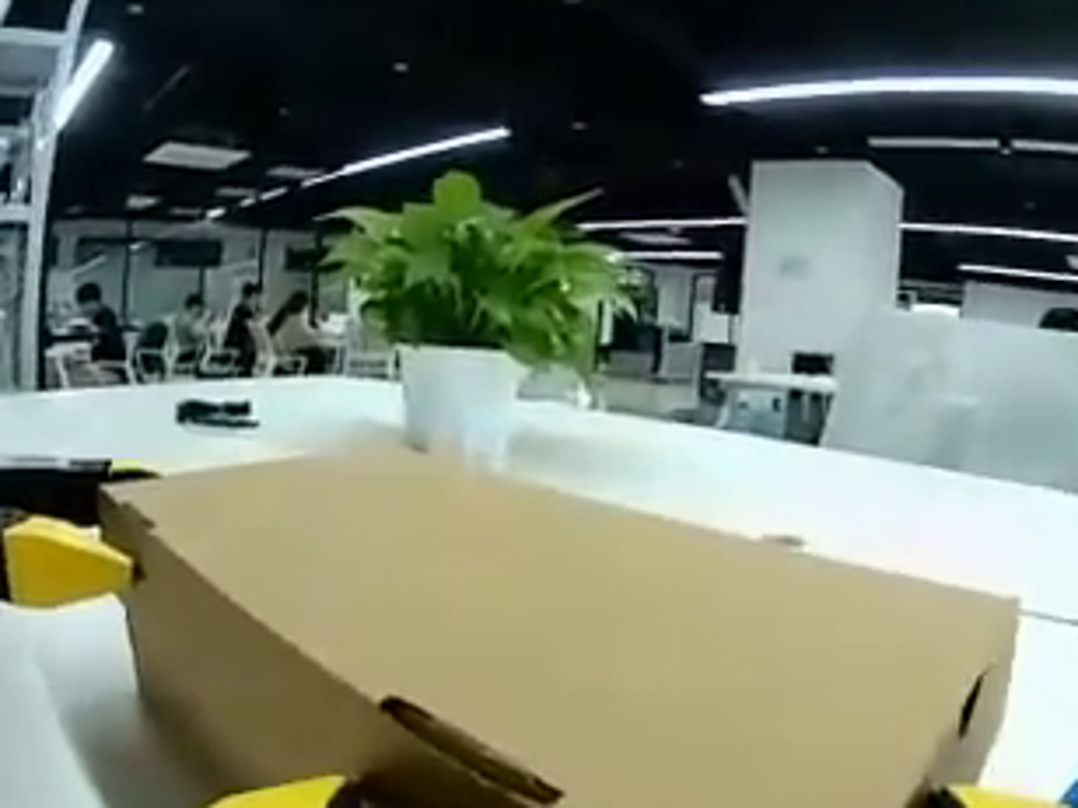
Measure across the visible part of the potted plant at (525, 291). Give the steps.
Actual span ≈ 27.7 cm
Edges: (398, 346), (610, 255)
Span in pixels = √((610 − 398)² + (346 − 255)²) = 231 px
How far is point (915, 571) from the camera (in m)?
0.529
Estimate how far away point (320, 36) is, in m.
3.478
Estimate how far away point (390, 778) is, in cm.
11.8
